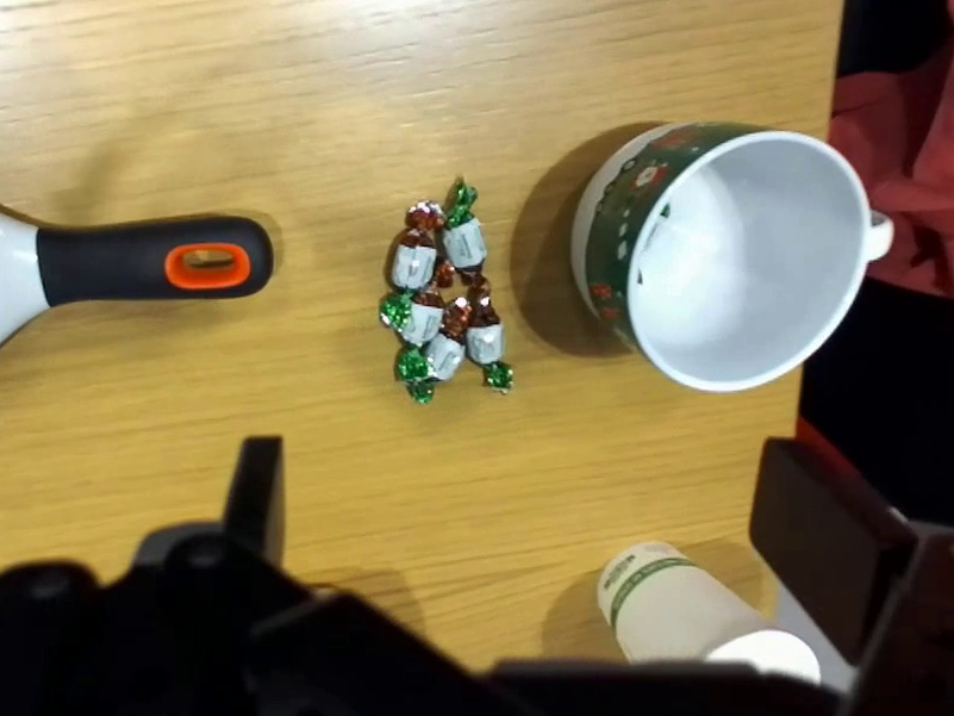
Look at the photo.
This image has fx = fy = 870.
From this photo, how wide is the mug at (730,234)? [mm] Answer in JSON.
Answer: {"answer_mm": 133}
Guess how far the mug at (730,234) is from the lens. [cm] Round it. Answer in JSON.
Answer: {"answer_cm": 47}
